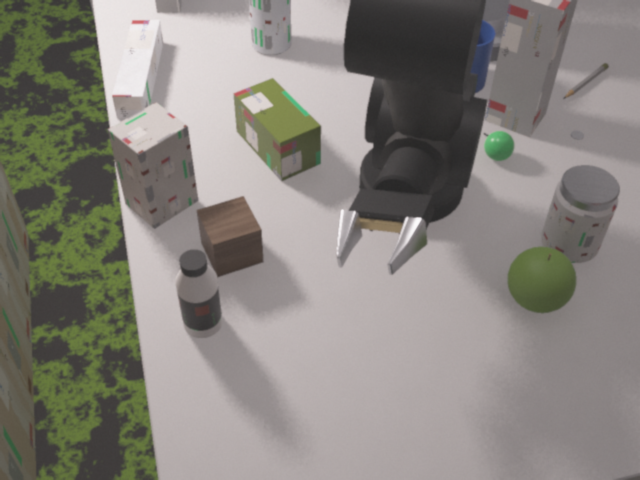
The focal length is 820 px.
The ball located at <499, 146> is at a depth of 1150mm.
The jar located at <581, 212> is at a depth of 986mm.
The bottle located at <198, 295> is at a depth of 911mm.
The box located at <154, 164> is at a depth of 1015mm.
